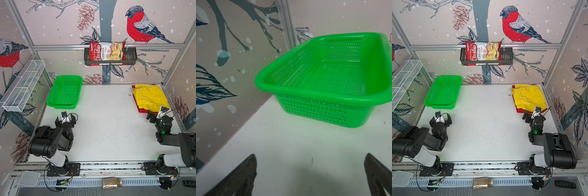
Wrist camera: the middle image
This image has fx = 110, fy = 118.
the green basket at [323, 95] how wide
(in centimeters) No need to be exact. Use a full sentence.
The span of the green basket at [323, 95] from edge to edge is 28cm.
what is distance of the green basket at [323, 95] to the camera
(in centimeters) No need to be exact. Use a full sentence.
Looking through the camera, the green basket at [323, 95] is about 15cm away.
